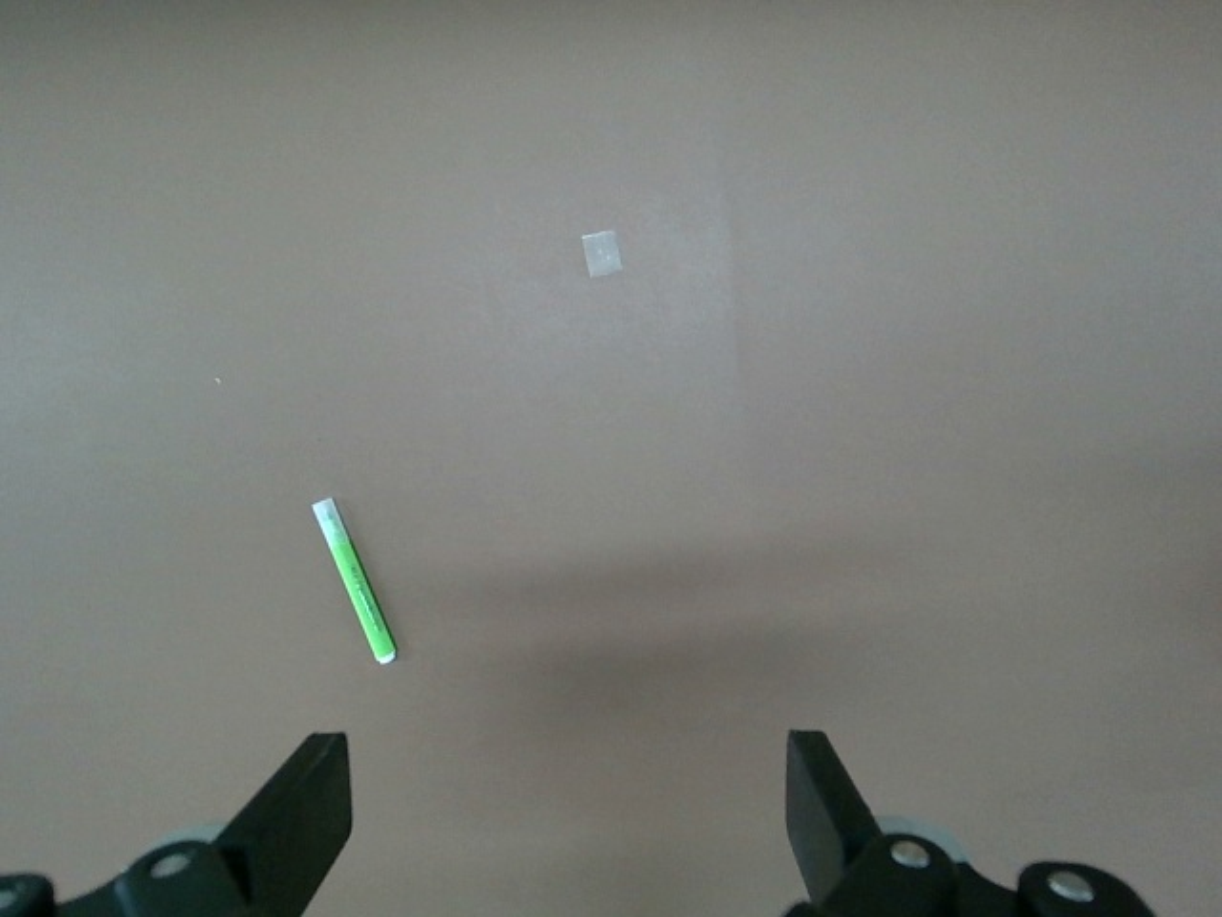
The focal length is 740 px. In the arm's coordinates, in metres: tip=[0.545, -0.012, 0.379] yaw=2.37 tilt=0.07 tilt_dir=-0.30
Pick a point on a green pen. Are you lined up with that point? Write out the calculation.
Green pen: at (346, 558)
Where the gripper would land: (634, 489)
Offset right in the picture ≈ -0.218 m
Offset up in the picture ≈ -0.050 m
Picture right, in the arm's axes = (cos(yaw), sin(yaw)) = (cos(2.37), sin(2.37)) = (-0.717, 0.697)
Picture up, in the arm's axes = (-sin(yaw), cos(yaw)) = (-0.697, -0.717)
Move = offset right × picture right + offset up × picture up = -0.218 × (-0.717, 0.697) + (-0.050) × (-0.697, -0.717) = (0.191, -0.116) m
Goal = tip + move = (0.545, -0.012) + (0.191, -0.116) = (0.736, -0.128) m
Distance to move = √(0.191² + (-0.116)²) = 0.223 m
Lined up (within 0.02 m)? 0.223 ≥ 0.02, so no
